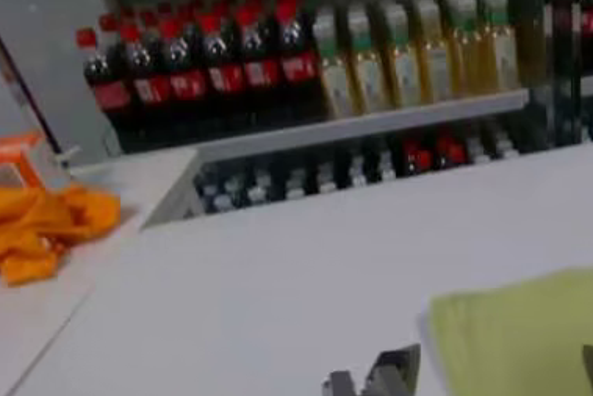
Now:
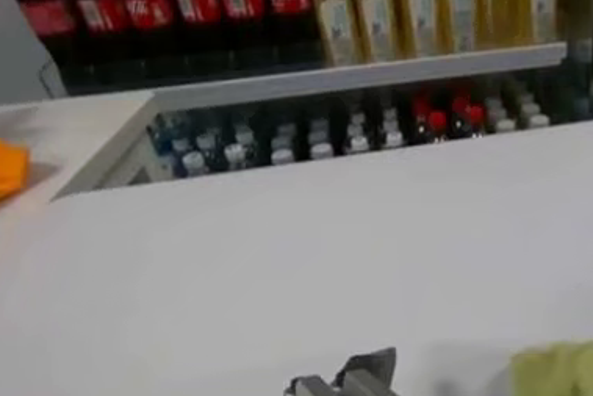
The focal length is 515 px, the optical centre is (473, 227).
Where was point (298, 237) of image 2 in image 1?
[309, 245]
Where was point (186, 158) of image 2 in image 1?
[217, 200]
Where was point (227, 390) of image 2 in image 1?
[269, 330]
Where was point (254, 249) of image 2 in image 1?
[280, 254]
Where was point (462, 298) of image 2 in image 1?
[412, 275]
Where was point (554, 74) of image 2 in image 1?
[523, 115]
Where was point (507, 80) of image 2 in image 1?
[486, 122]
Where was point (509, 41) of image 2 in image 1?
[480, 91]
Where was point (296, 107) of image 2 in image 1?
[307, 154]
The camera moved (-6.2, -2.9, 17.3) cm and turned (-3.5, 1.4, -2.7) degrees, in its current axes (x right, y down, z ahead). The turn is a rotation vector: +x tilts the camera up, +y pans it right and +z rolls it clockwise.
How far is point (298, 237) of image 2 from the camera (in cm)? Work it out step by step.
Match in image 1: (309, 245)
Lens distortion: small
Without the rotation = (309, 245) rotated by (3.5, -1.4, 2.7) degrees = (295, 205)
Disparity in y = 205 - 237 = -32 px
Pixels from centre = 205 - 227 = -22 px
Depth = (focal length * move down - pixels from centre * move ahead) / disparity = (515 * (-2.9) - (-22) * 17.3) / (-32) = (-1493.5 - (-380.6)) / (-32) = -1112.9 / (-32) = 34.8 cm
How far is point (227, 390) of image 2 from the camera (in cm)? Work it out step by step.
Match in image 1: (269, 330)
Lens distortion: small
Without the rotation = (269, 330) rotated by (3.5, -1.4, 2.7) degrees = (252, 289)
Disparity in y = 289 - 390 = -101 px
Pixels from centre = 289 - 227 = 62 px
Depth = (focal length * move down - pixels from centre * move ahead) / disparity = (515 * (-2.9) - 62 * 17.3) / (-101) = (-1493.5 - 1072.6) / (-101) = -2566.1 / (-101) = 25.4 cm
